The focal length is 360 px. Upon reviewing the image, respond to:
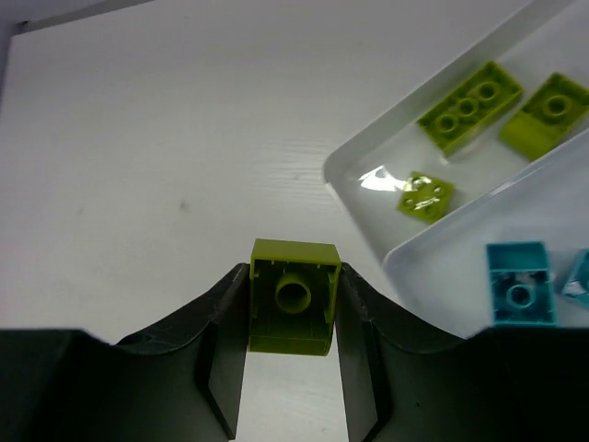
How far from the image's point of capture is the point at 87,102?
1.678 ft

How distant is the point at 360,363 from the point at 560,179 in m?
0.231

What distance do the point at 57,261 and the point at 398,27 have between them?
0.517 m

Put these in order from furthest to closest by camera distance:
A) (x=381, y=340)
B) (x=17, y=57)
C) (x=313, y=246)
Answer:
(x=17, y=57) > (x=313, y=246) > (x=381, y=340)

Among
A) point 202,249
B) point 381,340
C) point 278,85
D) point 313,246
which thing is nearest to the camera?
point 381,340

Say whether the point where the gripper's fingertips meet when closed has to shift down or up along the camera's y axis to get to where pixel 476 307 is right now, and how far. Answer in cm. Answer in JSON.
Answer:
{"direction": "down", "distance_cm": 4.0}

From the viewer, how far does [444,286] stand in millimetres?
263

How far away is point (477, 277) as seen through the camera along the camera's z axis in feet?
0.831

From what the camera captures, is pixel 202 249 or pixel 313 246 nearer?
pixel 313 246

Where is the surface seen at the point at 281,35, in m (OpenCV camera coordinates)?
(-0.010, -0.185, 0.362)

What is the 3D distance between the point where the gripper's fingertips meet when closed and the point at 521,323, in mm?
146

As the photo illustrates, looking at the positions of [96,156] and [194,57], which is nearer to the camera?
[194,57]

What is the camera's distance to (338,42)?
1.085ft

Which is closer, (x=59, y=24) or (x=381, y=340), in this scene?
(x=381, y=340)

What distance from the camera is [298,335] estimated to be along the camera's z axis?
0.137 m

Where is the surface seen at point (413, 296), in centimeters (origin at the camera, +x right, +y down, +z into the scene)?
(9.2, 5.8, 27.1)

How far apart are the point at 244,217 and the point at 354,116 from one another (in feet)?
0.465

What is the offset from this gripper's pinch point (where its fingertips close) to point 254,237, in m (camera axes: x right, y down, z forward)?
(-0.036, -0.004, 0.203)

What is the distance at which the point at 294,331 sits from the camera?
0.138m

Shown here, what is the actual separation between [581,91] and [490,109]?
5.0 centimetres

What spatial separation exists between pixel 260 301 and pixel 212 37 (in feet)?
1.204

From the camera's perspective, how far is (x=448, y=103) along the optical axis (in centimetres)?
25.9

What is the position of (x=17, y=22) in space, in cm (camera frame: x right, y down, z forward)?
(-48.9, -35.2, 64.2)

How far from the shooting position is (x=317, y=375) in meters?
0.307

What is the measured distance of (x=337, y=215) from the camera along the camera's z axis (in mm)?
314

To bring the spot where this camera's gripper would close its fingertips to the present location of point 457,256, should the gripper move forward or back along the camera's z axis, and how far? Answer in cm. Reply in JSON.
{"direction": "forward", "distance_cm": 11.2}

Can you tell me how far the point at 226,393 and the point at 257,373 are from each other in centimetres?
26.2
